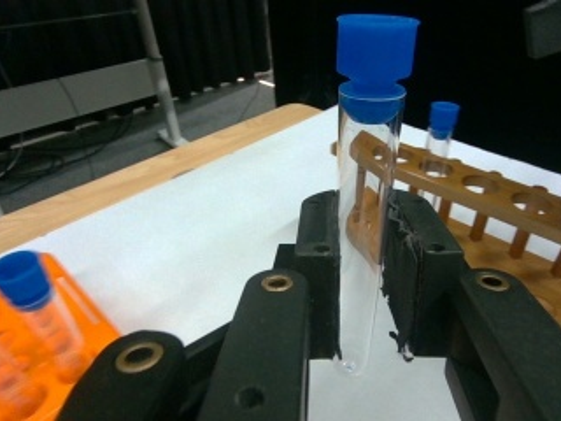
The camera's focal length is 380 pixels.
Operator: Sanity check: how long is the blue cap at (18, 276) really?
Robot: roughly 22mm
